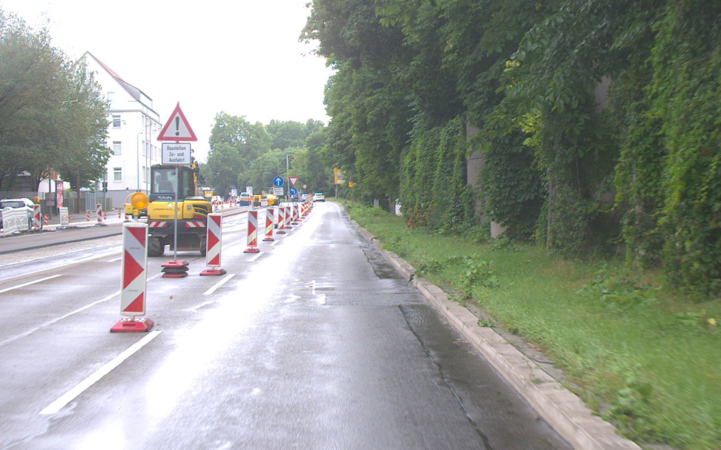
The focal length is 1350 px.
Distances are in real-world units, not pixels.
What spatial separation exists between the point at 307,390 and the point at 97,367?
2703 millimetres

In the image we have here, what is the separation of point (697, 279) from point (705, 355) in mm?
5767

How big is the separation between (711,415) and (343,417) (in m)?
2.75

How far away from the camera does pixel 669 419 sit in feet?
26.9

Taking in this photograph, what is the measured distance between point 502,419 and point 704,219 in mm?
6508

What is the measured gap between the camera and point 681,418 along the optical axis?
26.5 ft

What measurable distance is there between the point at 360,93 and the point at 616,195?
5159cm

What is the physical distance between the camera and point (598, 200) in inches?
920

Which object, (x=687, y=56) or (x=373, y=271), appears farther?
(x=373, y=271)

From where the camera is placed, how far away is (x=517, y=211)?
36.3 meters

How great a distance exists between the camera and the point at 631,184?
1943cm

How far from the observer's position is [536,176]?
115 ft

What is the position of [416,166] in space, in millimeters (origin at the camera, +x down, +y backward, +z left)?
(-2884, -67423, -2792)

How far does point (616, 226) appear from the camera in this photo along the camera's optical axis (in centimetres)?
2353

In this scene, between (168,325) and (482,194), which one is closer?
(168,325)

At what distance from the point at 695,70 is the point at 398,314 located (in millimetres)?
5022

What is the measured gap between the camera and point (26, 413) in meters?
10.0

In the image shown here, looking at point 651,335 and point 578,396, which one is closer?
point 578,396

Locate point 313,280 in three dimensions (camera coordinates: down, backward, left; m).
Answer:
(1.03, -25.40, 0.89)

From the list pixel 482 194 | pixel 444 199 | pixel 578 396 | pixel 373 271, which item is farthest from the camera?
pixel 444 199

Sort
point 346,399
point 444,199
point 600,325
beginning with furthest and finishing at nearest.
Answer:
1. point 444,199
2. point 600,325
3. point 346,399

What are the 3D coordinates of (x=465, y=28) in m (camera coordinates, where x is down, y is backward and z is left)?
(-5.19, -35.88, -2.78)

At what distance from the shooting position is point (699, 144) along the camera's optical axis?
15.0m
